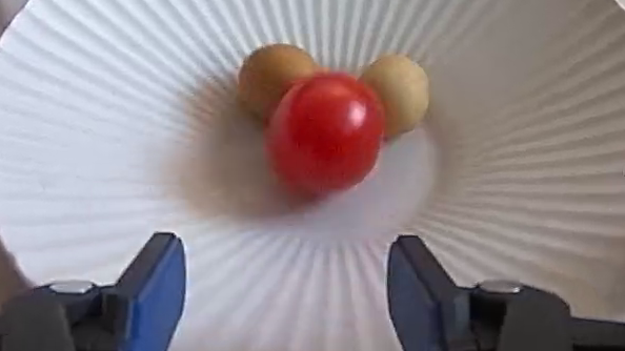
[request] For my lab report, what is the width of the red tomato at (328,122), in meters?
[reply] 0.032 metres
[request] Let me know the depth of the red tomato at (328,122). Measure in meters.
[reply] 0.224 metres
